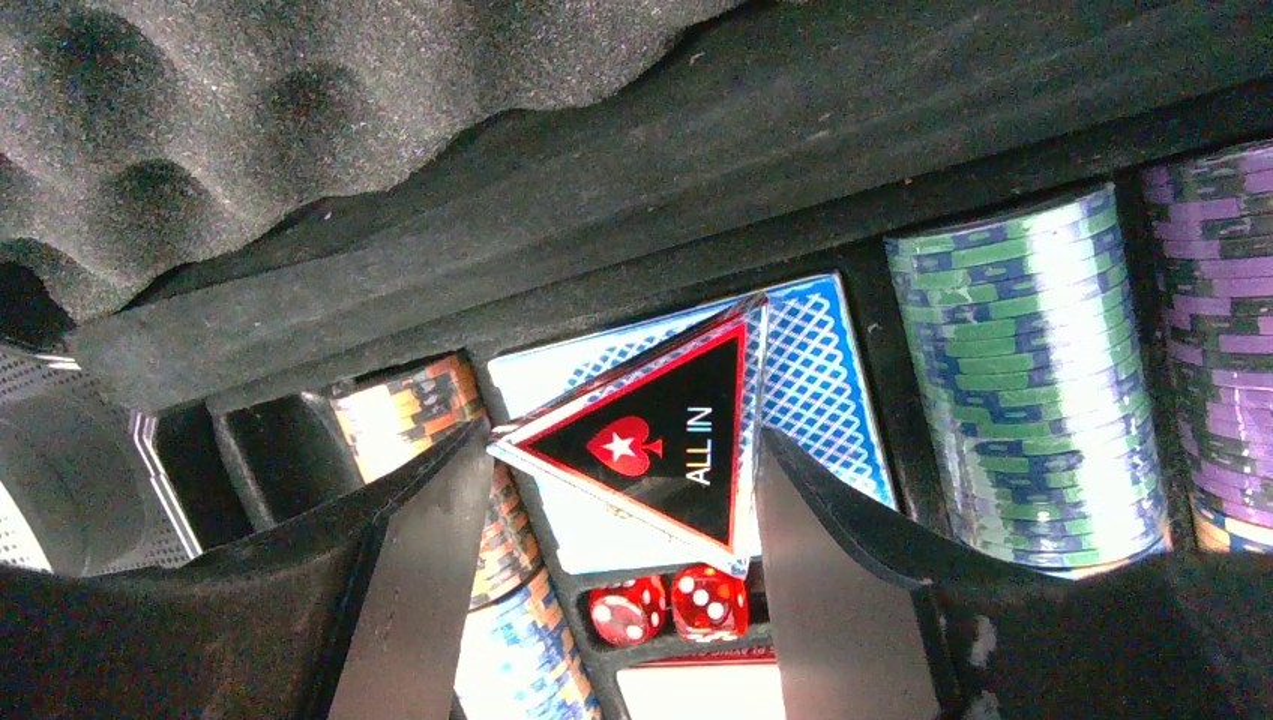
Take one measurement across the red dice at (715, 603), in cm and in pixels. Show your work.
Actual size ≈ 2.1 cm
Edges: (671, 603), (748, 603)
Size in pixels = 748 - 671 = 77 px
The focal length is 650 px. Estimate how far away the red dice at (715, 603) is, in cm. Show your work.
Depth = focal length × actual size / size in pixels = 650 × 2.1 / 77 = 17.7 cm
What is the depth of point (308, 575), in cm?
6.8
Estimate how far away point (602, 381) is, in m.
0.145
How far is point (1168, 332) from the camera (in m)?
0.121
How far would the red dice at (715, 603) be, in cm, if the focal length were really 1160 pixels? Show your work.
Depth = focal length × actual size / size in pixels = 1160 × 2.1 / 77 = 31.6 cm
